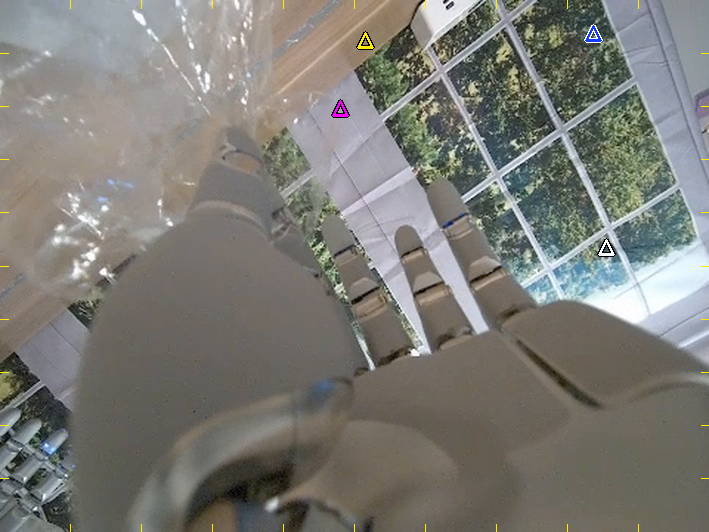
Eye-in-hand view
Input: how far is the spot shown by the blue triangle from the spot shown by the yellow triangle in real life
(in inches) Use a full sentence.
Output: The actual distance between the spot shown by the yellow triangle and the spot shown by the blue triangle is close to 15.5 in.
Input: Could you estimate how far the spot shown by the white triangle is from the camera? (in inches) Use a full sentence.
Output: The spot shown by the white triangle lies at roughly 24.7 in from the camera.
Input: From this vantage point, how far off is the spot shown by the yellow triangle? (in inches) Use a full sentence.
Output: From the lens, the spot shown by the yellow triangle is about 19.2 in away.
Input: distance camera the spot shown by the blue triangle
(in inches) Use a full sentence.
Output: The image puts the spot shown by the blue triangle at a depth of 21.9 in.
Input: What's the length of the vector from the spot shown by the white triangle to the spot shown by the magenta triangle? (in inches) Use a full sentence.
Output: The estimated distance from the spot shown by the magenta triangle to the spot shown by the white triangle is 22.0 in.
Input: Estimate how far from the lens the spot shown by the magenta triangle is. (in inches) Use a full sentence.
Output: The spot shown by the magenta triangle lies at roughly 23.5 in from the camera.
